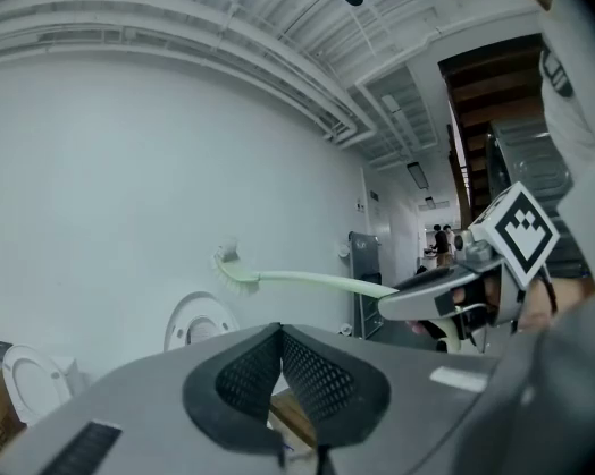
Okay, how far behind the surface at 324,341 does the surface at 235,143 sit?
39.5 in.

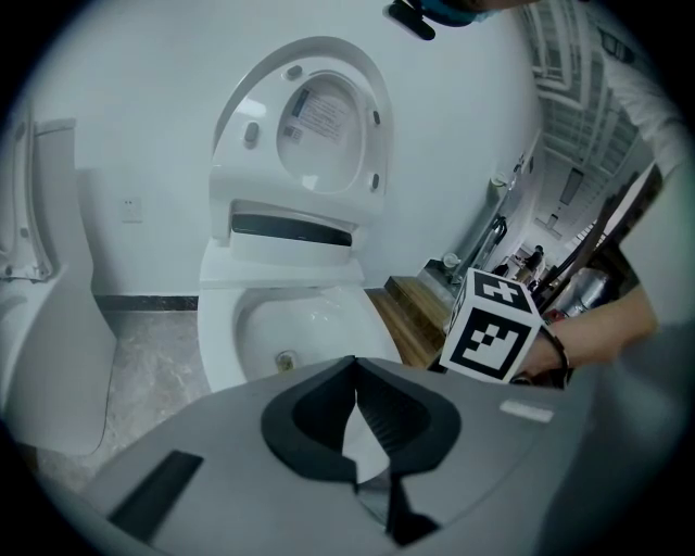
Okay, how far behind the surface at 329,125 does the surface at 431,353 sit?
19.6 in.

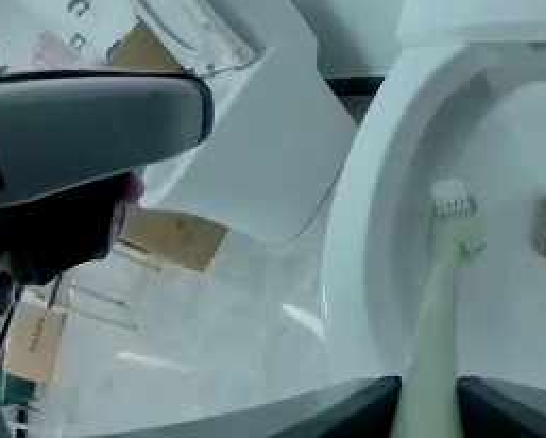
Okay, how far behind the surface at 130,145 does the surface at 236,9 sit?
23.3 in.

